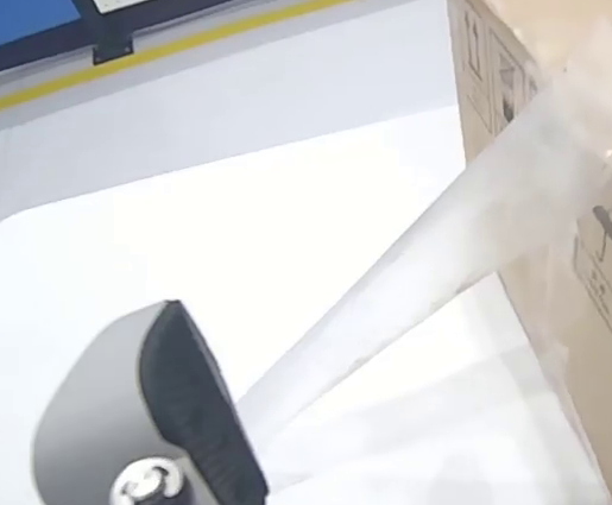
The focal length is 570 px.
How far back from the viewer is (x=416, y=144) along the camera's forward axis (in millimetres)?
415

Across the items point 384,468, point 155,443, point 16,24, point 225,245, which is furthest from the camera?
point 16,24

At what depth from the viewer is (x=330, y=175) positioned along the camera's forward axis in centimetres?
41.7

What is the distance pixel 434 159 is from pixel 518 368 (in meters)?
0.181

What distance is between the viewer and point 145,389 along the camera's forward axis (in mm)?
92

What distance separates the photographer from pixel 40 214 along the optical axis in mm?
477

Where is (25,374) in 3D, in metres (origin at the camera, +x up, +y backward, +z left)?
(-0.071, -0.368, 0.158)

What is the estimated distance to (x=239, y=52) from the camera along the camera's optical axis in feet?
6.665

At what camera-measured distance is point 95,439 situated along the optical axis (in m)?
0.088

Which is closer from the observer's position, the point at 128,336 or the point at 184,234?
the point at 128,336

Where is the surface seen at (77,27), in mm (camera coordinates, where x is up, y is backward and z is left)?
(738, -2208, 736)

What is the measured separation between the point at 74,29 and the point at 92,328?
2.086 metres

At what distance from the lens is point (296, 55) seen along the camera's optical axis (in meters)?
1.928

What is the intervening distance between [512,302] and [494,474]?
0.299 feet

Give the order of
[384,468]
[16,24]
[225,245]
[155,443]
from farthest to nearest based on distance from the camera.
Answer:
[16,24]
[225,245]
[384,468]
[155,443]

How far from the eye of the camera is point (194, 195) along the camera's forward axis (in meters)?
0.443

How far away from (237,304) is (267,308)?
2.0 centimetres

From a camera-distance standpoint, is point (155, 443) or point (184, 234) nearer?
point (155, 443)

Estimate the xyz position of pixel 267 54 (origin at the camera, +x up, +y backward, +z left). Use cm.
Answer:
(63.1, -197.9, 11.1)

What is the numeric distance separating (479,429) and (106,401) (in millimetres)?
202

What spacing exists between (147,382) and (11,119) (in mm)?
2204

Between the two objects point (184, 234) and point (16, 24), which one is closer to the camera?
point (184, 234)

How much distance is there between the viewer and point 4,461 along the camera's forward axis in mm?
329
